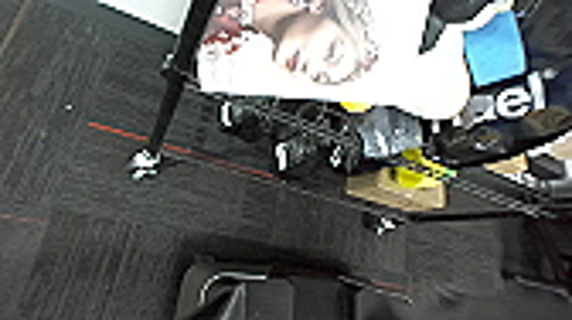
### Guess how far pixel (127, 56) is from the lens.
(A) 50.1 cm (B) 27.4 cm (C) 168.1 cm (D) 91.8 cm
(D) 91.8 cm

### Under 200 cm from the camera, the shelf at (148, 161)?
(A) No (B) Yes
(B) Yes

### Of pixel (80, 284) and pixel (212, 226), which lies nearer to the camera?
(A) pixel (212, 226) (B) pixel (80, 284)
(B) pixel (80, 284)

